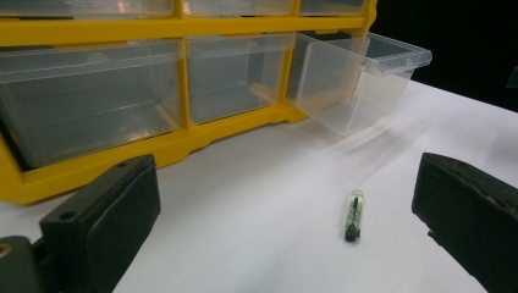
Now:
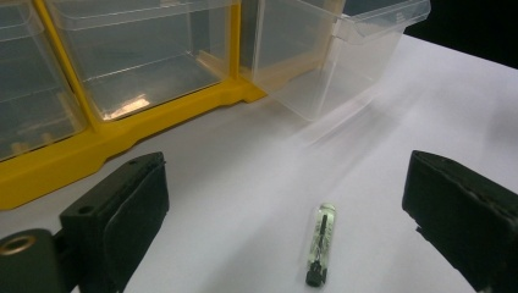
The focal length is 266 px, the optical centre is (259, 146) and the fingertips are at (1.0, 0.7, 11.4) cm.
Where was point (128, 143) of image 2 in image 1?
[206, 142]
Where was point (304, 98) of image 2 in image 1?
[338, 117]
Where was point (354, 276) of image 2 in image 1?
[381, 238]
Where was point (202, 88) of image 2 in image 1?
[258, 108]
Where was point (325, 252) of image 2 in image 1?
[358, 219]
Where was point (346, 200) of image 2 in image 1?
[371, 193]
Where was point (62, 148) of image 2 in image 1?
[164, 139]
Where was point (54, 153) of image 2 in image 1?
[158, 142]
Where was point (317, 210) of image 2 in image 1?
[349, 196]
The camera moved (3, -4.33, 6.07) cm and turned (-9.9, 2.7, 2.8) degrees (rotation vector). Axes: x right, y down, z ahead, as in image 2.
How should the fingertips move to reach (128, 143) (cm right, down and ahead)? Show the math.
Match in image 1: (206, 142)
Lens distortion: small
With the camera's turn undone = (206, 142) rotated by (9.9, -2.7, -2.8) degrees = (191, 98)
Shift in x = 191 − 128 = 63 px
Pixels from centre = 191 − 259 = -68 px
Depth = (focal length × move right − pixels from centre × move ahead) ÷ shift = (266 × 3 − (-68) × 6.07) ÷ 63 = (798 − (-412.76)) ÷ 63 = 1210.76 ÷ 63 = 19.2 cm
Right of the camera = (x − centre x) × depth ÷ focal length = (128 − 259) × 19.2 ÷ 266 = -9.5 cm
Down from the camera = (y − centre y) × depth ÷ focal length = (143 − 146) × 19.2 ÷ 266 = -0.2 cm
From the fingertips = (right, down, depth) − fingertips = (-9.5, -0.2, 19.2) − (1.0, 0.7, 11.4) = (-10.5, -0.9, 7.8) cm
Between the fingers? no
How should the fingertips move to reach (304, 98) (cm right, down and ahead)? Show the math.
Match in image 1: (338, 117)
Lens distortion: small
With the camera's turn undone = (338, 117) rotated by (9.9, -2.7, -2.8) degrees = (324, 66)
Shift in y = 66 − 98 = -32 px
Pixels from centre = 66 − 146 = -80 px
Depth = (focal length × move down − pixels from centre × move ahead) ÷ shift = (266 × (-4.33) − (-80) × 6.07) ÷ (-32) = (-1151.78 − (-485.6)) ÷ (-32) = -666.18 ÷ (-32) = 20.8 cm
Right of the camera = (x − centre x) × depth ÷ focal length = (304 − 259) × 20.8 ÷ 266 = 3.5 cm
Down from the camera = (y − centre y) × depth ÷ focal length = (98 − 146) × 20.8 ÷ 266 = -3.8 cm
From the fingertips = (right, down, depth) − fingertips = (3.5, -3.8, 20.8) − (1.0, 0.7, 11.4) = (2.5, -4.5, 9.4) cm
Between the fingers? no
